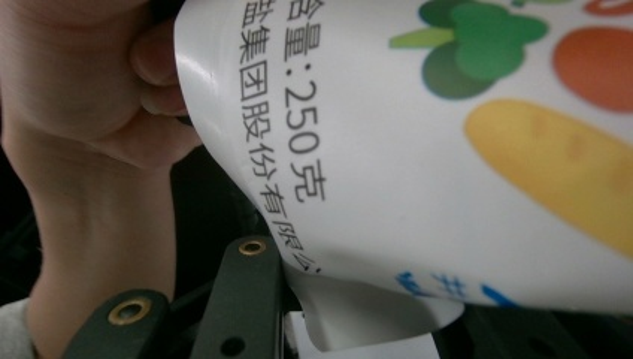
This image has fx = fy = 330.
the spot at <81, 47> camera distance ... 10 cm
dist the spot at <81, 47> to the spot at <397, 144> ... 11 cm
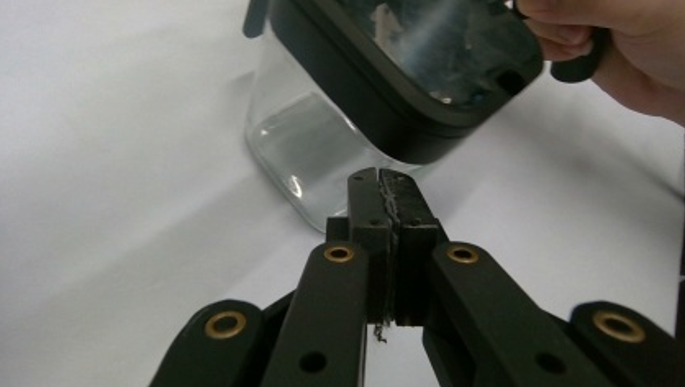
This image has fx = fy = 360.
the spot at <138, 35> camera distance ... 17 cm
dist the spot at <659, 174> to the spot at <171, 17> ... 37 cm
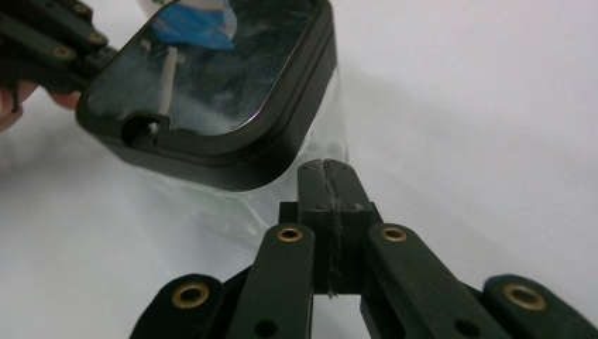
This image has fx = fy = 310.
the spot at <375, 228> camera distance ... 7 cm
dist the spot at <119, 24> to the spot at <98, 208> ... 23 cm
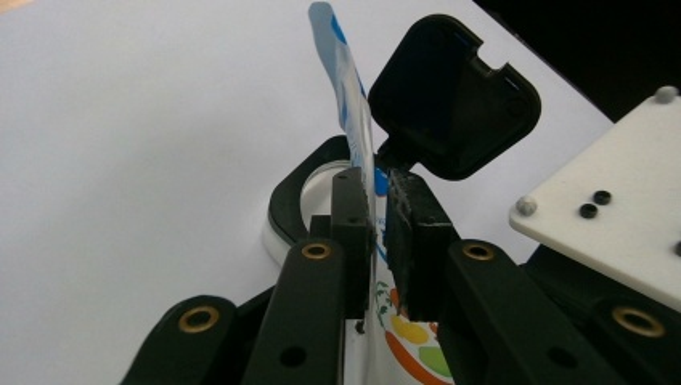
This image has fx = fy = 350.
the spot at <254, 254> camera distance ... 25 cm
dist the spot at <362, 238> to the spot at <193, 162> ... 22 cm
